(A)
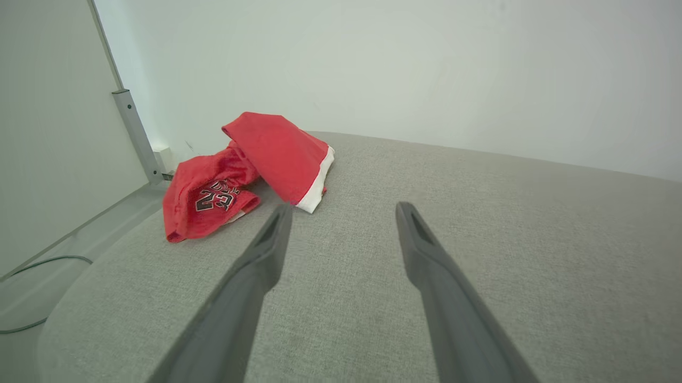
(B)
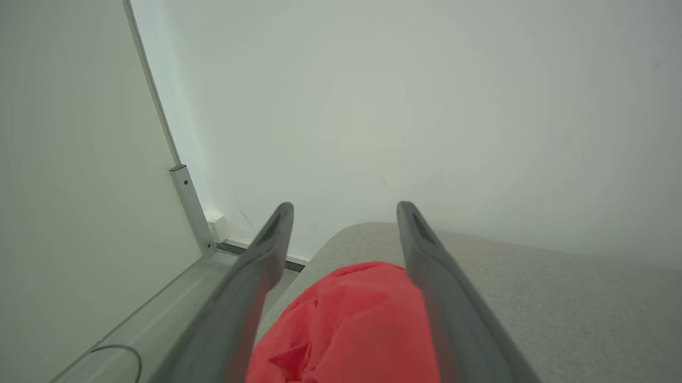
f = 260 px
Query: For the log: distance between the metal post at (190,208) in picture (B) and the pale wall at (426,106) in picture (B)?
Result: 69.6cm
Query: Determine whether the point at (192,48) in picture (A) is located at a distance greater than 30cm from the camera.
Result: yes
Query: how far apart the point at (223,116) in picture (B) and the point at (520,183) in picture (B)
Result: 69.1cm
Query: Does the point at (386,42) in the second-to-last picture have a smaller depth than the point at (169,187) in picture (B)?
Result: yes
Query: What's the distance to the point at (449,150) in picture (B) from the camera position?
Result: 48.3cm
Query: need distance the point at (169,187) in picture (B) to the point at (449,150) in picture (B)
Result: 72.2cm
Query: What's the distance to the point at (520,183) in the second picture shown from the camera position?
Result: 45.6cm
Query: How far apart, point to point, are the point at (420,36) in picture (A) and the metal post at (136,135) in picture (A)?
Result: 84.9cm
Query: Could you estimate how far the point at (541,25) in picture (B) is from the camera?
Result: 36.1cm
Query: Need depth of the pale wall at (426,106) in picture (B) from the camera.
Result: 47.1cm
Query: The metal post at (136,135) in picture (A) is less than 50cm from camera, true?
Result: no
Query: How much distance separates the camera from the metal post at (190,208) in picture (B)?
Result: 75.9cm
